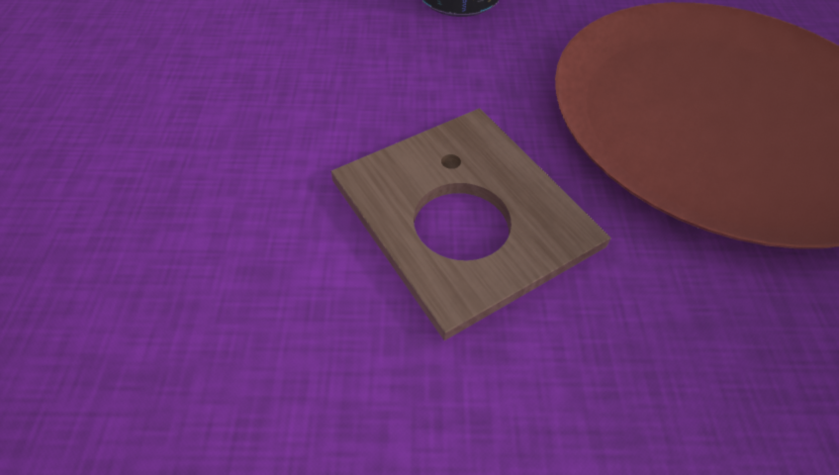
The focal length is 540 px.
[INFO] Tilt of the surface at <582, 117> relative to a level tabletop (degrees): 23°
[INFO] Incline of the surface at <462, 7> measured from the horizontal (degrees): 90°
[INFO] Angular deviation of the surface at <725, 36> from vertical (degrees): 68°
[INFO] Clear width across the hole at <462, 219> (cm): 5 cm
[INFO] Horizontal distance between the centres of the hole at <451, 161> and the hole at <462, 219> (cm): 4 cm
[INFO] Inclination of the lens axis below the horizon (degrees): 54°
